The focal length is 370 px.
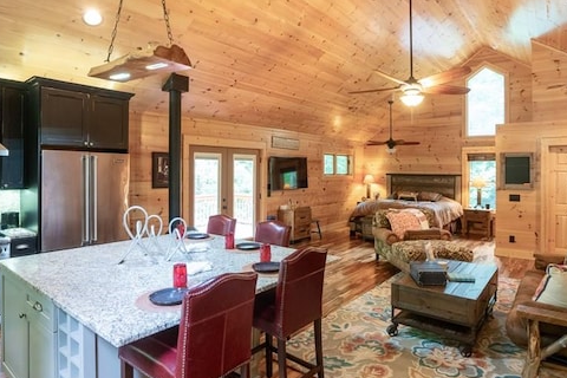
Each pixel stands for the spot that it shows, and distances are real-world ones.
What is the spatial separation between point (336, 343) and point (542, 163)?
5.08m

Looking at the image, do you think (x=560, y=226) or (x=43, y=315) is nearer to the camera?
(x=43, y=315)

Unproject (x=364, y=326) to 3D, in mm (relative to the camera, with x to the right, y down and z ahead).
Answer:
(834, 1396, 3736)

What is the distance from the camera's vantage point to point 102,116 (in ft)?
14.7

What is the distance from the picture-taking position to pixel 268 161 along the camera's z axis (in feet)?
24.7

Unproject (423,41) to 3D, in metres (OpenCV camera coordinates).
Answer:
(2.47, -2.59, 6.19)

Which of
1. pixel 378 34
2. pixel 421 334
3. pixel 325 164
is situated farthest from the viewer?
pixel 325 164

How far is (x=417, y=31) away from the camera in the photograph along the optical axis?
573 centimetres

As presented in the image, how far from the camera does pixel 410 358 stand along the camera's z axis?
3.11 metres

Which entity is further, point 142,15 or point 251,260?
point 142,15

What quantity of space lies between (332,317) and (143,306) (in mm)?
2543

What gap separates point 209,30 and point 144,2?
32.5 inches

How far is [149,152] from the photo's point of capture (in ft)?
18.3

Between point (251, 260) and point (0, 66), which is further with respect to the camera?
point (0, 66)

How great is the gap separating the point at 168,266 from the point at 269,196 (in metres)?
4.99

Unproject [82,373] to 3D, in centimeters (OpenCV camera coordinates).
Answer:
(-96, 89, 188)

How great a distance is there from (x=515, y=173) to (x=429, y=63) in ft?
9.03

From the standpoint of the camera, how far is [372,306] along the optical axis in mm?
4263

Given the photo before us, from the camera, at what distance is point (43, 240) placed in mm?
4082

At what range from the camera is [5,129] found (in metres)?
4.13

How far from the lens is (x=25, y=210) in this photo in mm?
4357

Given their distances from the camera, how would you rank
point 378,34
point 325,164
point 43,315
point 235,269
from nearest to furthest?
point 43,315
point 235,269
point 378,34
point 325,164

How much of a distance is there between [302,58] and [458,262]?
3581mm
